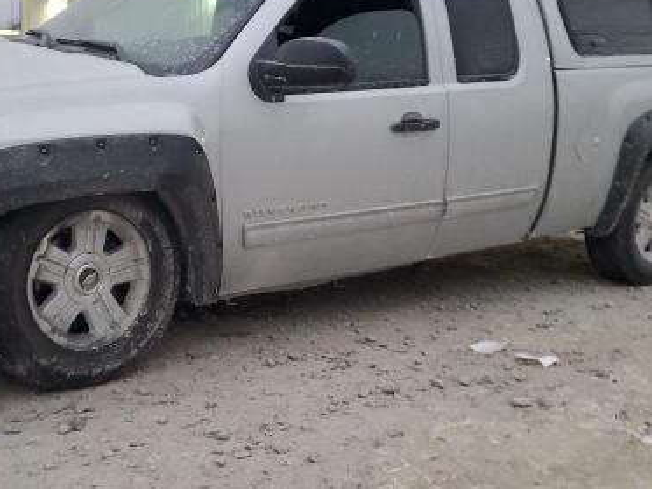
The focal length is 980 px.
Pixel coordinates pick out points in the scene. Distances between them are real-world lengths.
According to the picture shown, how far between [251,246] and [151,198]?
1.68 feet

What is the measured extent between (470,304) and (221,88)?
7.24 ft

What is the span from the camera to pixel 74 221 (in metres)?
3.61

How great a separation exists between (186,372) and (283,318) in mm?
926

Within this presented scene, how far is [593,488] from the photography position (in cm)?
343

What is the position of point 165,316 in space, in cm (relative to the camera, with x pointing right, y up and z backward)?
(-65, -29, -394)

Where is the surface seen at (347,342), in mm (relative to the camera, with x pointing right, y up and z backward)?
(101, -465, -4673)

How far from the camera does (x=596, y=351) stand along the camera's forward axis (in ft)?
15.9

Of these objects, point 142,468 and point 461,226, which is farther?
point 461,226

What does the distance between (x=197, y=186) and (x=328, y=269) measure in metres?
0.90

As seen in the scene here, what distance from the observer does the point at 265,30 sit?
410 centimetres

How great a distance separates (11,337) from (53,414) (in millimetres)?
335

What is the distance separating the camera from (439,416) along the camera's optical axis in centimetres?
390

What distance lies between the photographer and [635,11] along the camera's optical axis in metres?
5.78

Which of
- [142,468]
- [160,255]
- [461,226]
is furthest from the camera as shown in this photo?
[461,226]

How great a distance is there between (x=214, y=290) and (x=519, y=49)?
212cm

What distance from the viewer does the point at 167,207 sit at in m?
3.84

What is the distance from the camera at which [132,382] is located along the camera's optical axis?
393 cm

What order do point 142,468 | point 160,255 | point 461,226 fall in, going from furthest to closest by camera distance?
point 461,226, point 160,255, point 142,468

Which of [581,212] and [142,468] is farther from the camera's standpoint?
[581,212]

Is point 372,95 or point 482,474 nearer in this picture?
point 482,474

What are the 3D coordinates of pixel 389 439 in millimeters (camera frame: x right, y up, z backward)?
(232, -717, -3658)

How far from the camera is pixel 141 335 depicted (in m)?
3.88
